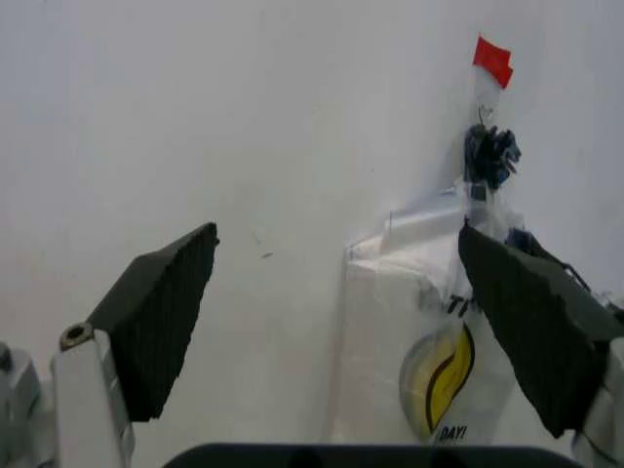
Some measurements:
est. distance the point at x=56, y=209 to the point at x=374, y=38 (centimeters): 36.3
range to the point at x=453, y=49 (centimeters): 37.7
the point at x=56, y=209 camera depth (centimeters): 31.7
